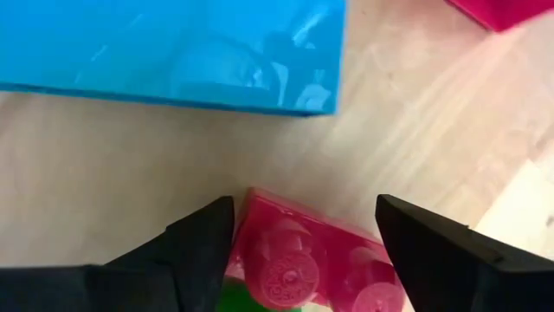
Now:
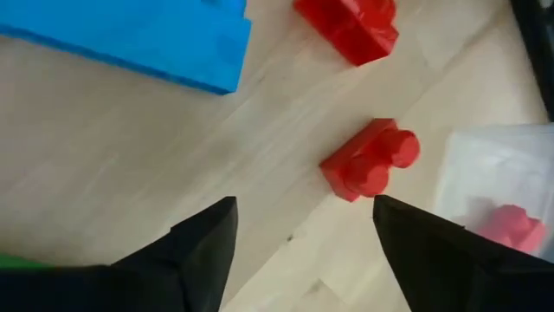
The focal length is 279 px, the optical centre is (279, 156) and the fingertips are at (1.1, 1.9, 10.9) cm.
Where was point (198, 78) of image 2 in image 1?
[272, 105]
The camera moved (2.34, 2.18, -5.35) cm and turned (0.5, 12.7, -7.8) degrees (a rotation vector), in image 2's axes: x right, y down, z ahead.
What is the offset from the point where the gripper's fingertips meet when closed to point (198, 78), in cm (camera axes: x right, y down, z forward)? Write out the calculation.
In image 1: (272, 105)
Lens distortion: small
Without the rotation = (272, 105) rotated by (-0.5, -12.7, 7.8) degrees = (216, 101)
Parallax in y = 101 - 78 = 23 px
Pixels from centre = 101 - 156 = -55 px
Depth = (focal length * move down - pixels from centre * move ahead) / parallax = (279 * 2.18 - (-55) * (-5.35)) / 23 = (608.22 - 294.25) / 23 = 313.97 / 23 = 13.7 cm
Right of the camera = (x - centre x) * depth / focal length = (198 - 279) * 13.7 / 279 = -4.0 cm
Down from the camera = (y - centre y) * depth / focal length = (78 - 156) * 13.7 / 279 = -3.8 cm
Offset = (right, down, depth) - fingertips = (-4.0, -3.8, 13.7) - (1.1, 1.9, 10.9) = (-5.1, -5.7, 2.8) cm
Would the fingertips close on that exact spot? no
